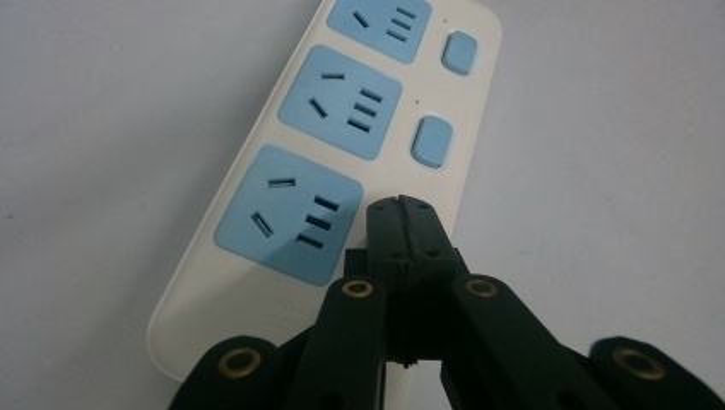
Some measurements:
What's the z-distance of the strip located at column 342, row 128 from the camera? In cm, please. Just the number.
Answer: 12.0
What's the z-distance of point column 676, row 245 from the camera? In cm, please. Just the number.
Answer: 18.0
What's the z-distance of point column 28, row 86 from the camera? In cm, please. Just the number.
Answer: 13.0
